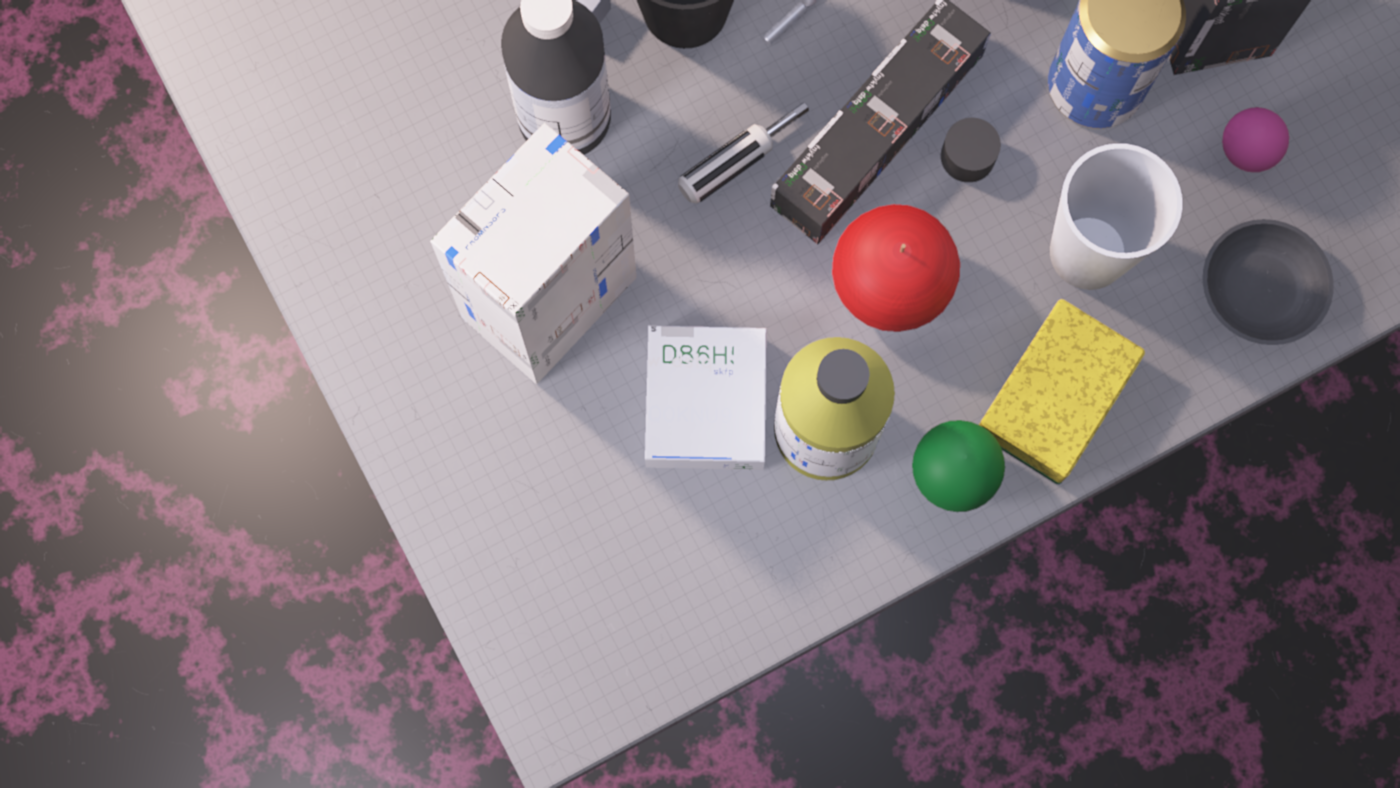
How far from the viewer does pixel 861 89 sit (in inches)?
52.12

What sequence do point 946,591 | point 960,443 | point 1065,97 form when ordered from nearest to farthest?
point 960,443 < point 1065,97 < point 946,591

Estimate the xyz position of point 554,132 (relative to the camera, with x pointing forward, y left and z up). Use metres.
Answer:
(1.179, 0.085, 0.152)

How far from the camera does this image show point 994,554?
6.921 feet

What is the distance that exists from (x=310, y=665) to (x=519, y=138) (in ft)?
2.935

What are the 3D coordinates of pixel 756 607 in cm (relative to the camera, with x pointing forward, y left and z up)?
(128.7, -3.6, -13.6)

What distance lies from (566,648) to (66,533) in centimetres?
101.0

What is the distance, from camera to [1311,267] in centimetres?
132.9

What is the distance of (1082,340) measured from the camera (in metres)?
1.297

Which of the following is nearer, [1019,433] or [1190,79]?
[1019,433]

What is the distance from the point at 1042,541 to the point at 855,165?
894mm

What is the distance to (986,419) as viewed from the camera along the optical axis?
1.285 metres

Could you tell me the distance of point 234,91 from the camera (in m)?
1.365

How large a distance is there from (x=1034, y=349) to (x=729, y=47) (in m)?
0.294

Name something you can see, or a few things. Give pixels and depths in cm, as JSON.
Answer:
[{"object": "screwdriver", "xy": [733, 158], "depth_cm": 133.3}, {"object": "box", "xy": [879, 120], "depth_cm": 131.9}]

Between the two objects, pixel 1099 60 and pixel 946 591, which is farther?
pixel 946 591

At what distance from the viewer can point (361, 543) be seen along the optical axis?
2109 mm

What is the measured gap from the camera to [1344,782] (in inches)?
81.00
